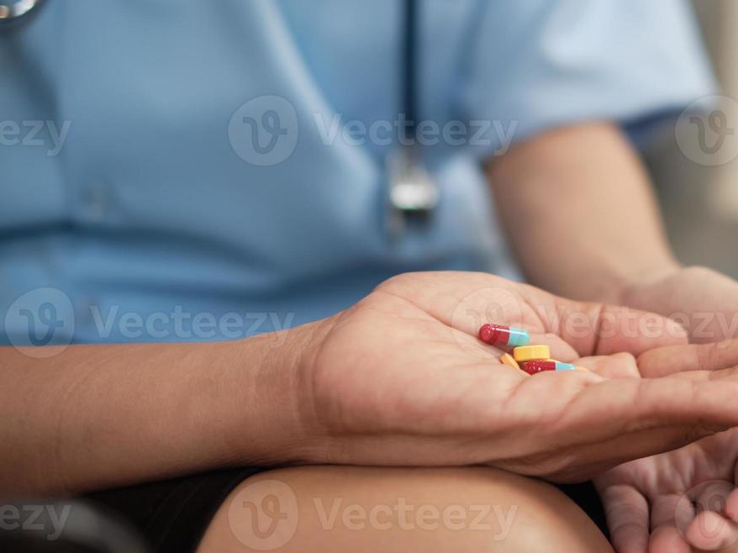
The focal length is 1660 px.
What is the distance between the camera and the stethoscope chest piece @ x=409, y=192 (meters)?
The stethoscope chest piece @ x=409, y=192 sits about 0.616 meters away.
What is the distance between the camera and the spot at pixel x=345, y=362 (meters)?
The spot at pixel x=345, y=362 sits about 0.485 meters away.
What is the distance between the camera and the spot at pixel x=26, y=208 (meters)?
The spot at pixel x=26, y=208 sits about 0.579 meters away.
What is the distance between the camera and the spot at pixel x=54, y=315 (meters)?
The spot at pixel x=54, y=315 sits about 0.575 meters away.
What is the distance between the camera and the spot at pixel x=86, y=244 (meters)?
The spot at pixel x=86, y=244 sits about 0.596 meters away.
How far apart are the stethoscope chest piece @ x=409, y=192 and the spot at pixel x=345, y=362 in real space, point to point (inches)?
About 5.5 inches, straight-line.
